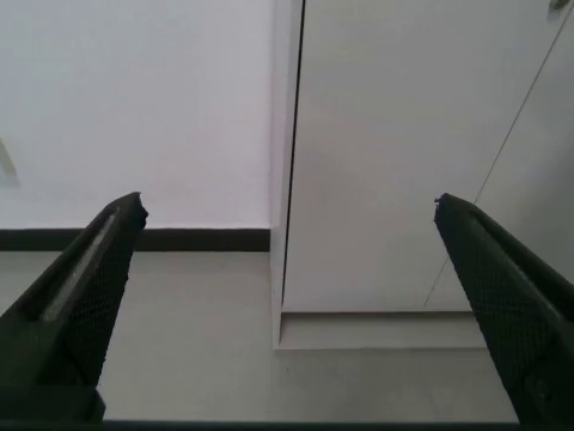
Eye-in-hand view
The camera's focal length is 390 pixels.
camera to the surface at (7,271) distance pls
1) 37 centimeters
2) 68 centimeters
Answer: 2
camera to the surface at (182,156) distance pls
1) 136 centimeters
2) 62 centimeters
3) 296 centimeters
Answer: 2
camera to the surface at (17,190) distance pls
1) 125 centimeters
2) 63 centimeters
3) 32 centimeters
Answer: 2
camera to the surface at (266,40) distance pls
1) 88 centimeters
2) 52 centimeters
Answer: 2
camera to the surface at (205,323) distance pls
1) 64 centimeters
2) 45 centimeters
3) 32 centimeters
4) 91 centimeters
Answer: 1
camera to the surface at (35,141) distance pls
1) 29 centimeters
2) 58 centimeters
Answer: 2
Quick one: depth of the surface at (293,371)?
1) 42 centimeters
2) 60 centimeters
Answer: 2
